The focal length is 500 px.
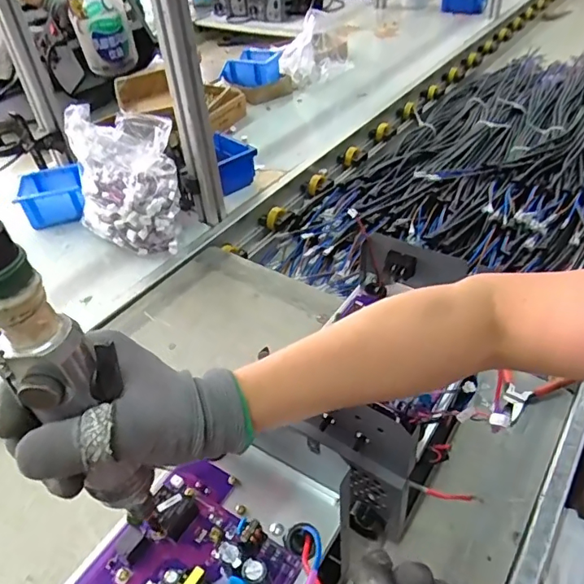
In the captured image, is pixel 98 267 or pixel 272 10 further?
pixel 272 10

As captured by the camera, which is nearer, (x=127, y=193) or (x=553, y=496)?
(x=553, y=496)

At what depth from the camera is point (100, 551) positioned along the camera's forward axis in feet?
1.23

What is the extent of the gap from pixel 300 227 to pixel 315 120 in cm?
57.1

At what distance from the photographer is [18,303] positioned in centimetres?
20.5

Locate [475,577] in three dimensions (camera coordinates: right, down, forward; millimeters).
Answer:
(174, 271, 479)

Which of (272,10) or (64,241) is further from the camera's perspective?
(272,10)

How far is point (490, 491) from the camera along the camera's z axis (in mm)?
526

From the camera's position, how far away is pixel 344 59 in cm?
143.1

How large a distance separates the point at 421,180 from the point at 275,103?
1.621 feet

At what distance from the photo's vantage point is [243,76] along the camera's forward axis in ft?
4.45

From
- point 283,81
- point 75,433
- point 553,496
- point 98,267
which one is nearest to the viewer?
point 75,433

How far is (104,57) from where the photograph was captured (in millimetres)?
592

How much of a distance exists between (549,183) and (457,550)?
0.83 metres

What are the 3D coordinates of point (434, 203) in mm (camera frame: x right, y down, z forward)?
(284, -176, 1002)

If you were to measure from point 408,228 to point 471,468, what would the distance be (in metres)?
0.49

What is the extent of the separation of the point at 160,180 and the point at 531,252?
24.86 inches

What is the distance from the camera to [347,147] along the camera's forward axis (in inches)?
44.96

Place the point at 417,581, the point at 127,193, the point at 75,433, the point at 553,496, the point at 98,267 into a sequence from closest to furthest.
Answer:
the point at 75,433 < the point at 417,581 < the point at 553,496 < the point at 127,193 < the point at 98,267

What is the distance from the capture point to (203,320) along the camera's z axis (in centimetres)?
73.5

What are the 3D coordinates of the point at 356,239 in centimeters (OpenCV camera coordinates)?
(11.7, -9.5, 91.3)

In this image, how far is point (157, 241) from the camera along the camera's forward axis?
0.85 m

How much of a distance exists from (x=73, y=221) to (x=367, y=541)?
2.506 feet
